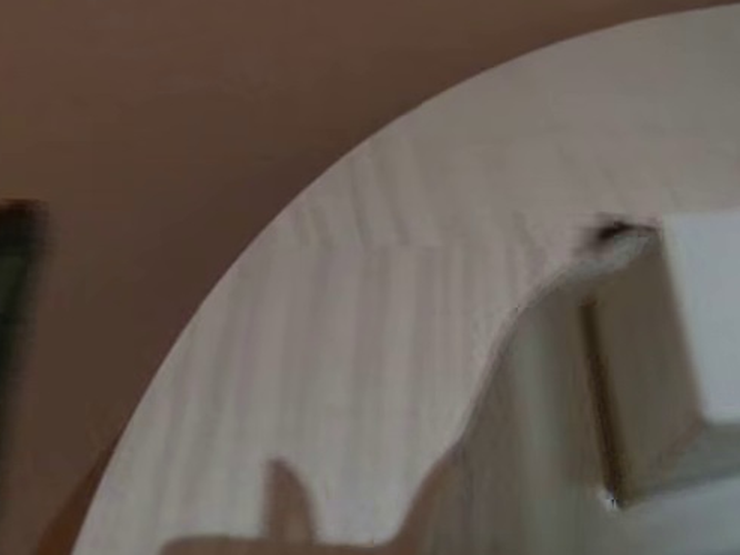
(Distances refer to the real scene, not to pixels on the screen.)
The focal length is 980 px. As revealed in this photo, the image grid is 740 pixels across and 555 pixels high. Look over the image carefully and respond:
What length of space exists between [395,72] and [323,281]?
0.595ft

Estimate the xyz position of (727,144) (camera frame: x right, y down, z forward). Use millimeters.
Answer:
(121, -45, 356)

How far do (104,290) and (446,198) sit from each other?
0.30 meters

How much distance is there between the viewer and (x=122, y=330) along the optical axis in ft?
1.95

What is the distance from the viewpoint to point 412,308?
298 millimetres

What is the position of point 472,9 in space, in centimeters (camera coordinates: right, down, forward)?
(4.2, -11.4, 43.1)

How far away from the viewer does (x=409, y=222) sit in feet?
1.05

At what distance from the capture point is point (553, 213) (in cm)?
32.7

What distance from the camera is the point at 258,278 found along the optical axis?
11.90 inches

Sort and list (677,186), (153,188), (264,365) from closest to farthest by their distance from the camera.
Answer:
(264,365) < (677,186) < (153,188)

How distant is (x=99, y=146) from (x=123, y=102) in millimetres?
33

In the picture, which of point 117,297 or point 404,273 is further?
point 117,297

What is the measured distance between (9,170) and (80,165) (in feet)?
0.12

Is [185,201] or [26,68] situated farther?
[185,201]

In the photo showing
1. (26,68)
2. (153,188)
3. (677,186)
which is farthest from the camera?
(153,188)

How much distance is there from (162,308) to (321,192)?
28.4cm

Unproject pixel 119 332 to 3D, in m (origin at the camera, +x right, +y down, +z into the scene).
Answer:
(-0.155, 0.034, 0.596)

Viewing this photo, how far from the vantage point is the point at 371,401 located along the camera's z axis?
0.28 meters

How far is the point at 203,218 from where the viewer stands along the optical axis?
0.52m

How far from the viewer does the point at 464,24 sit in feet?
1.44

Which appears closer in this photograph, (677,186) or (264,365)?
(264,365)

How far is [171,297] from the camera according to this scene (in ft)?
1.89

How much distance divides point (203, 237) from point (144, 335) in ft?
0.33
